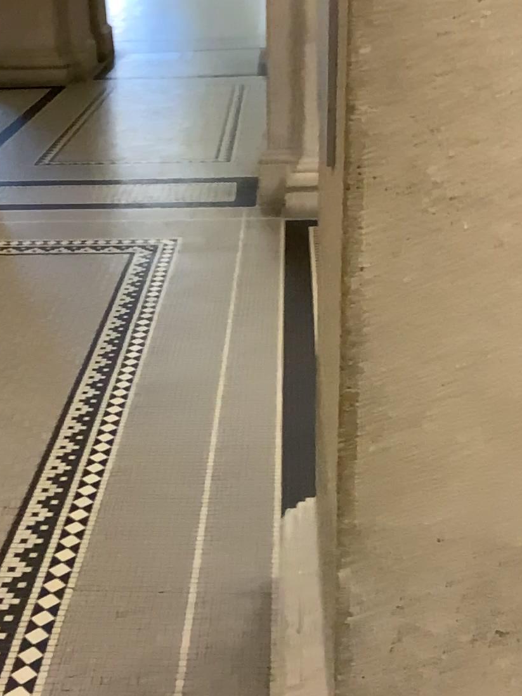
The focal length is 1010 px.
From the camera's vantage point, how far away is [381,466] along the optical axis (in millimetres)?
1265

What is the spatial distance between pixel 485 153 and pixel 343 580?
0.59 m

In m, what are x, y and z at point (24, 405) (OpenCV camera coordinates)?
(-0.79, 0.19, 3.32)

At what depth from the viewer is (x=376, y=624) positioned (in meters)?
1.37

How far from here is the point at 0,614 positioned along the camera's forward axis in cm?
232

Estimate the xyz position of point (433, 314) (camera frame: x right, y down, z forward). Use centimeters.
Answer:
(20, -4, 118)

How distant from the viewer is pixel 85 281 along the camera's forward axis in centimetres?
437

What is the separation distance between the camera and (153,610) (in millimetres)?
2339

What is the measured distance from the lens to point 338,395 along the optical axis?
4.05 feet

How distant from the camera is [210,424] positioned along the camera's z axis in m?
3.19

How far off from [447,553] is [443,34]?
64cm

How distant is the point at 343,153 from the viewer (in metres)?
1.13

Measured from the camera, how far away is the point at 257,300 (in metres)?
4.11

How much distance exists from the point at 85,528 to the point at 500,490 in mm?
1605

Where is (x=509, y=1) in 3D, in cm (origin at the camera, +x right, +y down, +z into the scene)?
(25, -35, 104)
